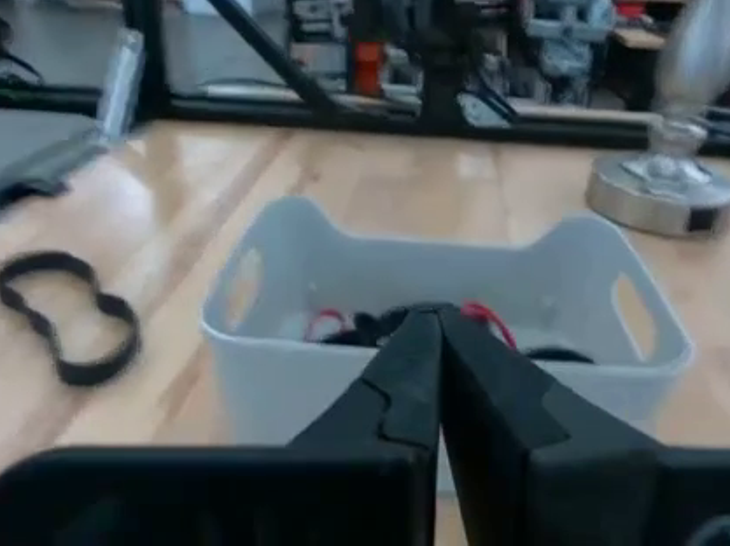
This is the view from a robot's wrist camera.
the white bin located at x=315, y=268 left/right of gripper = left
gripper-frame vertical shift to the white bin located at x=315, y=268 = 78 mm down
